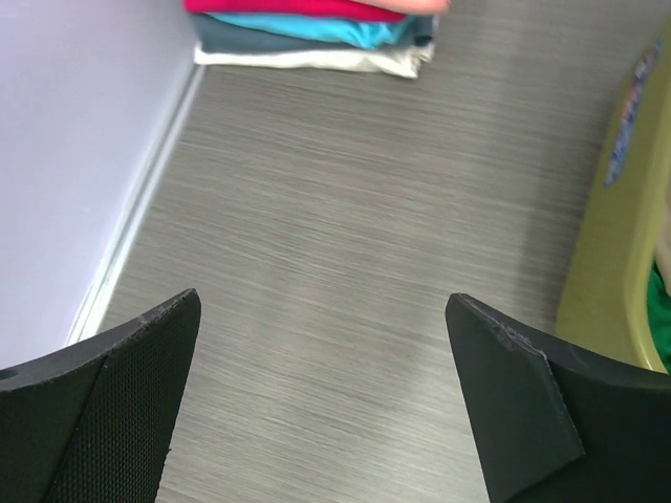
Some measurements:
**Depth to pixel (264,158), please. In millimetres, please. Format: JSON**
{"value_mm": 445}

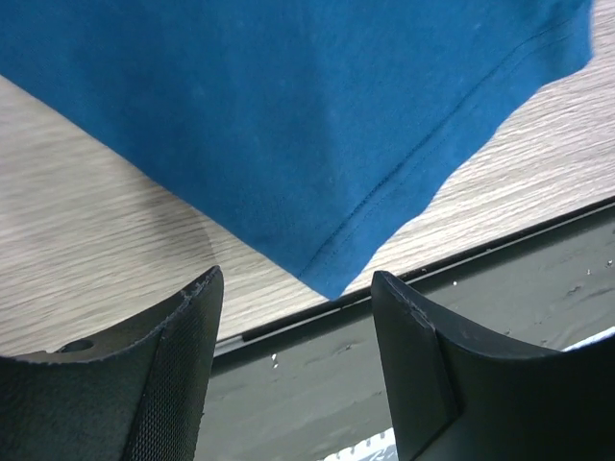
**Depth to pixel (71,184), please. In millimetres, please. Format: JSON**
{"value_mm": 125}

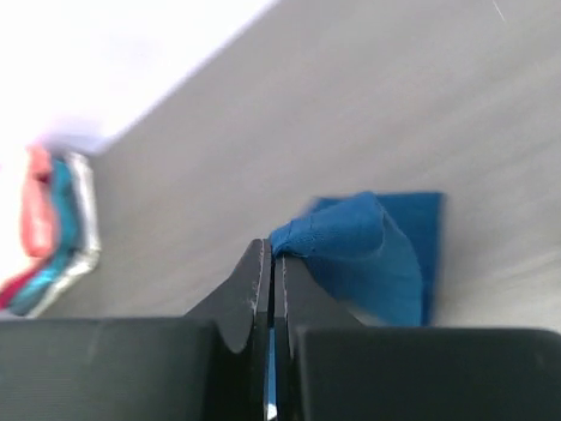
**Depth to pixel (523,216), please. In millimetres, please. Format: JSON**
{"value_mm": 366}

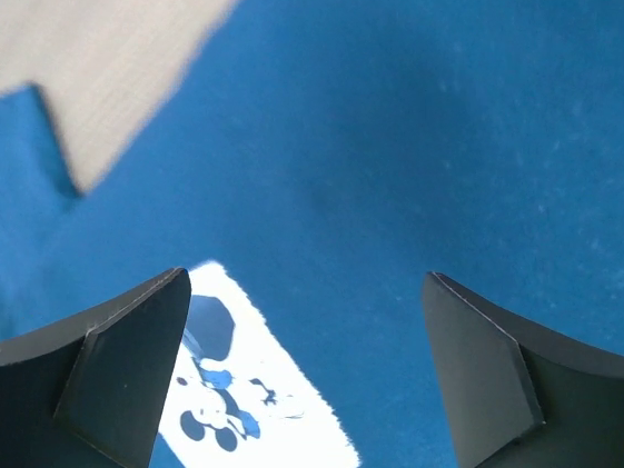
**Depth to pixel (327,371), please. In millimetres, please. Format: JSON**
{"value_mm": 307}

